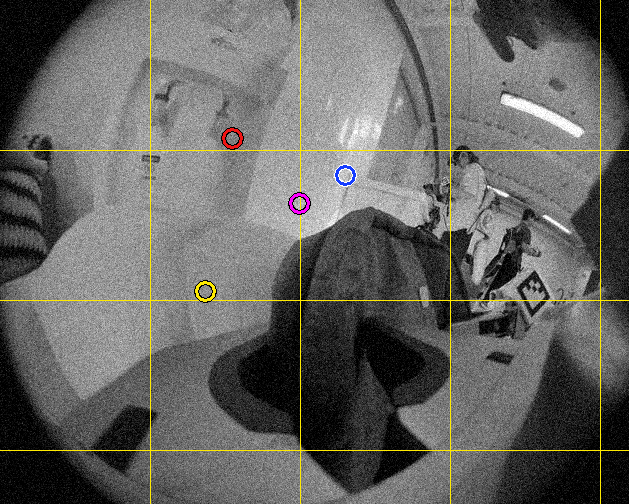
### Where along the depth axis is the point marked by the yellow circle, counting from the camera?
13.3 centimetres

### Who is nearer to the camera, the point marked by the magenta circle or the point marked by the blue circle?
the point marked by the magenta circle

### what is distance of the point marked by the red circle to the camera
21.1 centimetres

